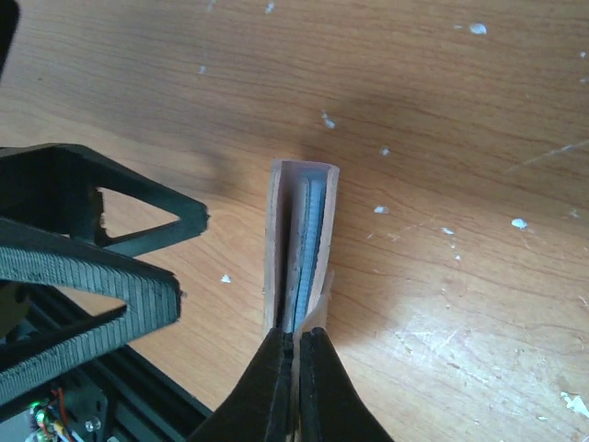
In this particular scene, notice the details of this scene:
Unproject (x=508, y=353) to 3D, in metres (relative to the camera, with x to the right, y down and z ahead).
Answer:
(0.092, 0.057, 0.153)

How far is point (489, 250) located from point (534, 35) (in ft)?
0.28

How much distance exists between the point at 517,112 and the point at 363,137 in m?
0.06

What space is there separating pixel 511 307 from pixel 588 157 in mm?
65

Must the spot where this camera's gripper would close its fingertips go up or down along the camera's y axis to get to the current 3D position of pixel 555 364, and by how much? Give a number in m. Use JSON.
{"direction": "down", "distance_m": 0.026}

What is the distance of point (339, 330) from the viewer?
19.1 centimetres

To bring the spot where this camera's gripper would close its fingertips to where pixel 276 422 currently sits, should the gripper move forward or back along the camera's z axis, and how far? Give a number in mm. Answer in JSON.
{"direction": "back", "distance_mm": 31}

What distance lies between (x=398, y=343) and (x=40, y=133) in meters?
0.33

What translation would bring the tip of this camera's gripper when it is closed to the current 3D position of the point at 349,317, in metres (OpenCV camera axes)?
(0.027, 0.018, 0.092)

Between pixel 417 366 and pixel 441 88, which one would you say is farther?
pixel 417 366

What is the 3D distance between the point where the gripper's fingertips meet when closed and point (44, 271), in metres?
0.07

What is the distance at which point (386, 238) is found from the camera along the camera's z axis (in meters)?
0.17

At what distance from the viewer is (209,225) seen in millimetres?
227

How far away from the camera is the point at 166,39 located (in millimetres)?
227

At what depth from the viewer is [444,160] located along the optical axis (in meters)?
0.16

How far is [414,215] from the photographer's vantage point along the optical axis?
0.541ft

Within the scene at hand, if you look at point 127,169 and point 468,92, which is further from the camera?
point 127,169

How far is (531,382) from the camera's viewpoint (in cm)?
15.0

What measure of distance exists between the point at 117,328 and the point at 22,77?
323mm

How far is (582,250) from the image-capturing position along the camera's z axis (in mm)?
136

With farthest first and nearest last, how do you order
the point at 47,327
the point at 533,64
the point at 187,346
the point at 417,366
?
1. the point at 47,327
2. the point at 187,346
3. the point at 417,366
4. the point at 533,64

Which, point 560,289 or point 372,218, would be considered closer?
point 560,289

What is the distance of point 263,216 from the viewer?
20.6cm

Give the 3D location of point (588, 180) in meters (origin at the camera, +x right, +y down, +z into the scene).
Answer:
(0.109, -0.014, 0.132)

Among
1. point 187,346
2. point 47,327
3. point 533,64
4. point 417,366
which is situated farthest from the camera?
point 47,327

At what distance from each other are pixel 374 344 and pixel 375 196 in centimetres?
7.5

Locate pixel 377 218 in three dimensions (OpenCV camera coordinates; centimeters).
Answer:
(4.0, 0.0, 17.4)
